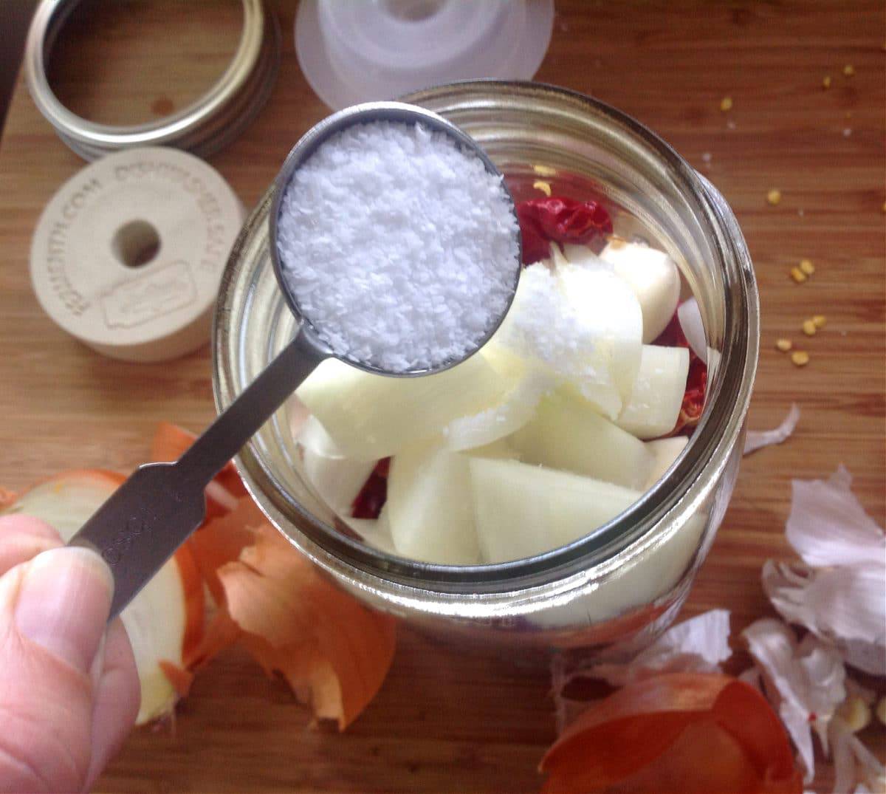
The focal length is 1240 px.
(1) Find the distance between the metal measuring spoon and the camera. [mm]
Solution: 192
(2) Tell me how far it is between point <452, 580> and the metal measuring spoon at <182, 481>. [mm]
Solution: 45
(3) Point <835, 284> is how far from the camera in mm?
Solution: 264
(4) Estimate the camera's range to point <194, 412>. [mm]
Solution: 273
